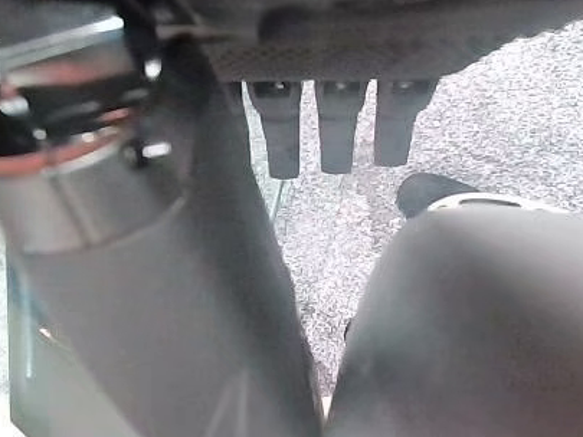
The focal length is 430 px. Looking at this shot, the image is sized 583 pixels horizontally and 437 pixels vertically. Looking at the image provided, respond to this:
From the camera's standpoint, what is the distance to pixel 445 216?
0.098 m

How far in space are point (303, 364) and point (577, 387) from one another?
0.143ft

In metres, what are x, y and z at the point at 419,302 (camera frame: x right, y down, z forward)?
(0.024, 0.016, 0.083)

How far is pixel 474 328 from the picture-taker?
74mm

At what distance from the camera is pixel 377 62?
68mm

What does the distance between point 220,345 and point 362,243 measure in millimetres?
584

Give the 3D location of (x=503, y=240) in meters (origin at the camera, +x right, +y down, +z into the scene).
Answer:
(0.042, 0.004, 0.085)

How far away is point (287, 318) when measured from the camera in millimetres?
79

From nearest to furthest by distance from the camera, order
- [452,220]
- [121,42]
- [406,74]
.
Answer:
[121,42] < [406,74] < [452,220]

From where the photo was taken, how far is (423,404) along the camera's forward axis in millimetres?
68

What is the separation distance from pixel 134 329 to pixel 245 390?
21mm

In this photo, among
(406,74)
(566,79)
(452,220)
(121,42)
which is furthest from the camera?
(566,79)

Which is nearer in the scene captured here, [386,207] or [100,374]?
[100,374]

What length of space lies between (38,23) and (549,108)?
61.9 centimetres

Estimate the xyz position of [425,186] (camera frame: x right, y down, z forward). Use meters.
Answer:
(0.185, -0.046, 0.592)

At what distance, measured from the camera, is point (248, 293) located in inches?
2.76

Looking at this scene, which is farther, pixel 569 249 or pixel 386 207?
pixel 386 207

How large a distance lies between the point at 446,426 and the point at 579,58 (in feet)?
2.029

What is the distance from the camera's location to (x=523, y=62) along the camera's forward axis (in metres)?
0.546

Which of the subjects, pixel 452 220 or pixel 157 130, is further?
pixel 452 220

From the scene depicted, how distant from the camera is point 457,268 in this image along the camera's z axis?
0.273 feet

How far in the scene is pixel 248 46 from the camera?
0.063 m

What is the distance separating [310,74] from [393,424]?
59mm
